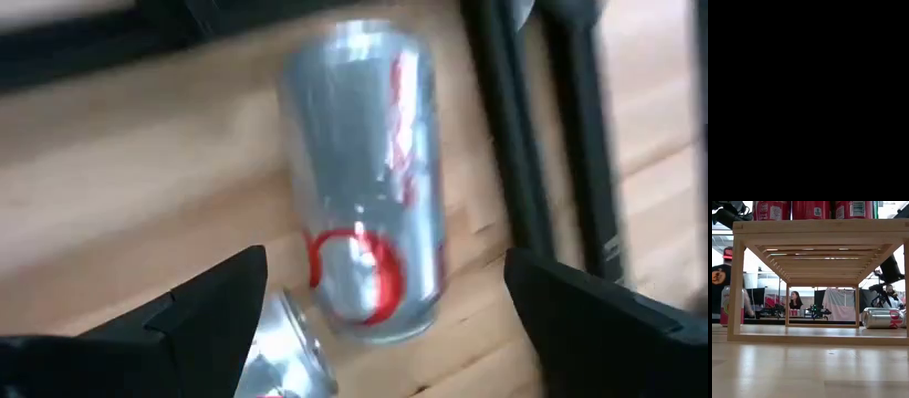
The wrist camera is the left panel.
[INFO] claw tip to the silver can located at column 365, row 183 distance: 4.3cm
